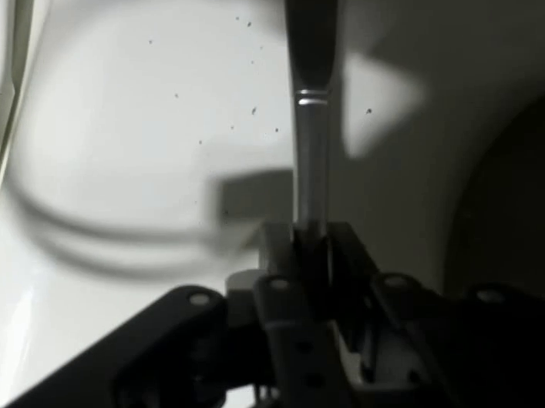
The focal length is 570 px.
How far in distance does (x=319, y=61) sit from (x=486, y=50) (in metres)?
0.13

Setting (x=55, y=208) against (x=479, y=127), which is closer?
(x=55, y=208)

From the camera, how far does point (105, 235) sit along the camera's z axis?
208 mm

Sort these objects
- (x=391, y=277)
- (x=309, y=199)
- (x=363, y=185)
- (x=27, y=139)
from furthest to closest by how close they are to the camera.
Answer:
(x=363, y=185)
(x=27, y=139)
(x=309, y=199)
(x=391, y=277)

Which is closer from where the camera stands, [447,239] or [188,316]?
[188,316]

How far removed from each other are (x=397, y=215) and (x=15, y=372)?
0.17 metres

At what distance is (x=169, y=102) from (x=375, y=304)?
0.12 metres

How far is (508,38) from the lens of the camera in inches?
10.15

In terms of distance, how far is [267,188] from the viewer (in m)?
0.23

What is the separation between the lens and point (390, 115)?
0.24 m

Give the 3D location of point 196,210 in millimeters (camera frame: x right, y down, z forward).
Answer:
(-30, 3, 218)

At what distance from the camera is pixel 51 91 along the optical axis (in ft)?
0.66

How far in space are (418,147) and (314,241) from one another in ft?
0.35

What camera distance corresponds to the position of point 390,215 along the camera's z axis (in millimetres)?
248

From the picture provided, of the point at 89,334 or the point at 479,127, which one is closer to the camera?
the point at 89,334

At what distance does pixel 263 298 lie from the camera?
0.405ft

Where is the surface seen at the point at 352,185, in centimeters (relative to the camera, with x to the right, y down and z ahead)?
(3.3, -0.8, 24.0)

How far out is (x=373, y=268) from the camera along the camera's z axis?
0.14 meters

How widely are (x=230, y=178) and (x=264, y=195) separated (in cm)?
1.6

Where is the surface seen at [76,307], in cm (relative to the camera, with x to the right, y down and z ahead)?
(-7.4, 3.9, 20.8)

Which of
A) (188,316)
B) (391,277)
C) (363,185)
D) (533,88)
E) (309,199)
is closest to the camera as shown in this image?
(188,316)

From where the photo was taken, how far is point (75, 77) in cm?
20.2

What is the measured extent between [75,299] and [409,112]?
156 mm
